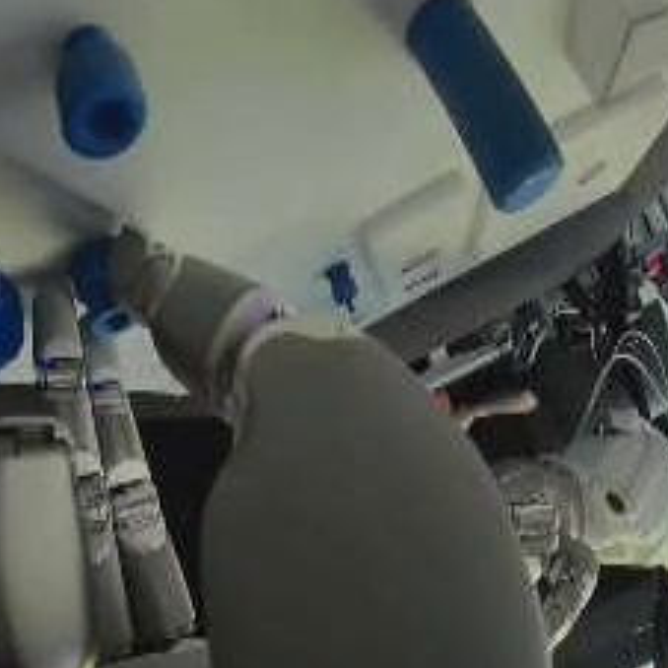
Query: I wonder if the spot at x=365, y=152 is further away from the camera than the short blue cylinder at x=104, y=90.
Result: Yes.
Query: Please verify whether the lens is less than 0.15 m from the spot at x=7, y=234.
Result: Yes.
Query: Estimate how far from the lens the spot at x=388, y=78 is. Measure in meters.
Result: About 0.10 m.
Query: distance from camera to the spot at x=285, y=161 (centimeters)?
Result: Close to 11 cm.
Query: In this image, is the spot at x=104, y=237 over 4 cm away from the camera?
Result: Yes.
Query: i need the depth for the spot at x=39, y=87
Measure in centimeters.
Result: The spot at x=39, y=87 sits about 5 cm away.
